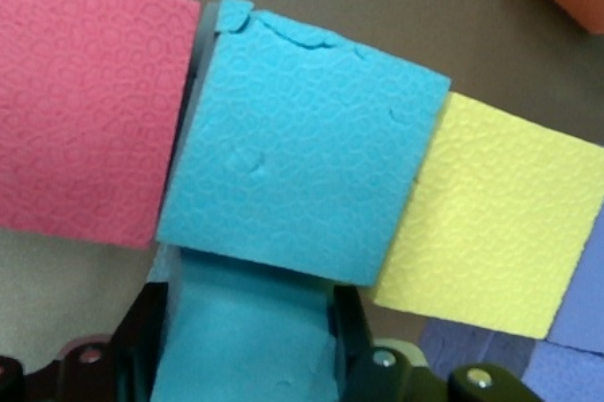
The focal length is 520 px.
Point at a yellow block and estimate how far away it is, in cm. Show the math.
Pixel: (507, 194)
Edge pixels: (459, 320), (535, 123)
Apparent size = √((535 − 459)² + (320 − 123)²) = 211 px
Actual size ≈ 5.7 cm
Depth = focal length × actual size ÷ apparent size = 520 × 5.7 ÷ 211 = 14.0 cm
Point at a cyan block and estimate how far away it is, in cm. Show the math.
Pixel: (312, 125)
Edge pixels: (272, 265), (337, 34)
Apparent size = √((337 − 272)² + (265 − 34)²) = 240 px
Actual size ≈ 5.8 cm
Depth = focal length × actual size ÷ apparent size = 520 × 5.8 ÷ 240 = 12.6 cm
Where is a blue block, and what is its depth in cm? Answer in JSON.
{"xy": [246, 367], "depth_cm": 13.4}
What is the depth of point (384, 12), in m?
0.187
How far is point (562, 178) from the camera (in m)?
0.142
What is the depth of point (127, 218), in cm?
12.1
